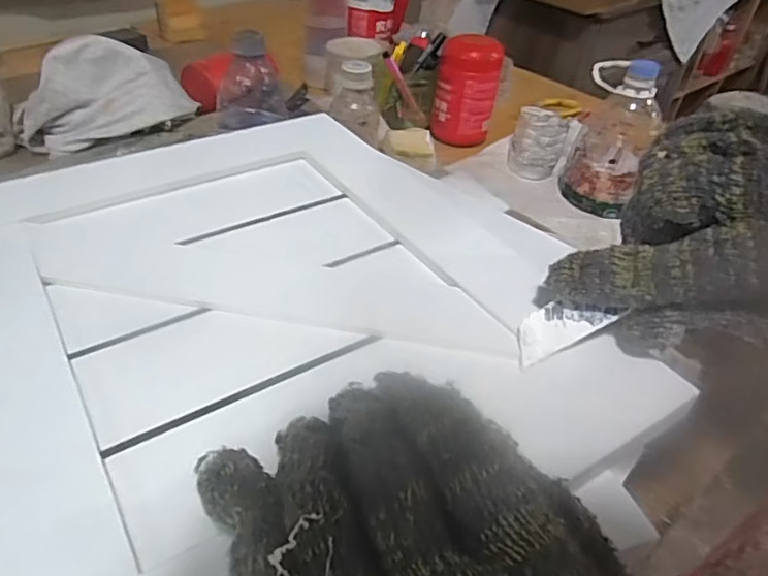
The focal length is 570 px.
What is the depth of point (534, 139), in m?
0.713
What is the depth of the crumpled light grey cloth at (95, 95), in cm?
68.8
